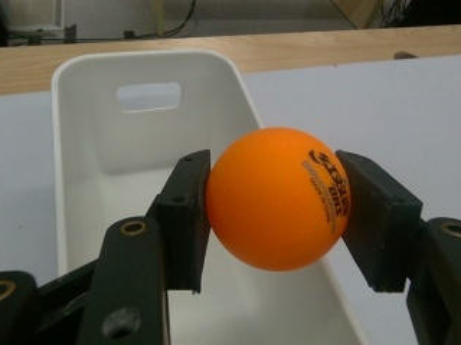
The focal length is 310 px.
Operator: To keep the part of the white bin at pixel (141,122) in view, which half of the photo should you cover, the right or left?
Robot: right
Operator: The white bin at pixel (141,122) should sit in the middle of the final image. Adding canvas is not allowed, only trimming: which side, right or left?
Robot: right
